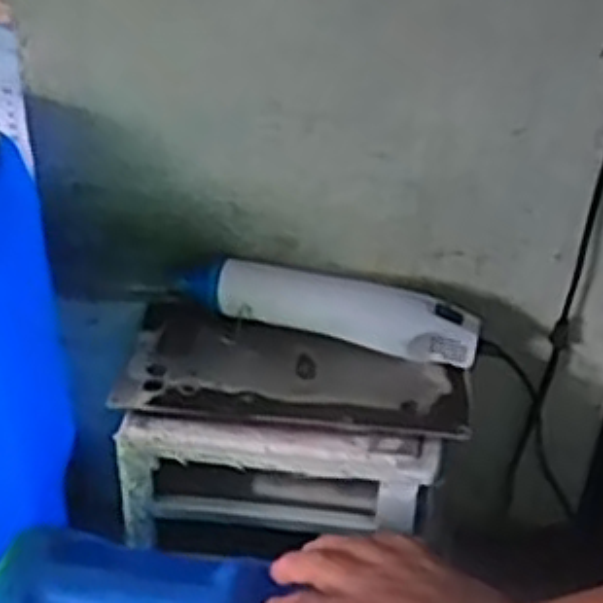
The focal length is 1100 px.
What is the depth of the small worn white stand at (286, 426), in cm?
77.9
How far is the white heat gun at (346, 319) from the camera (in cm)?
78.8
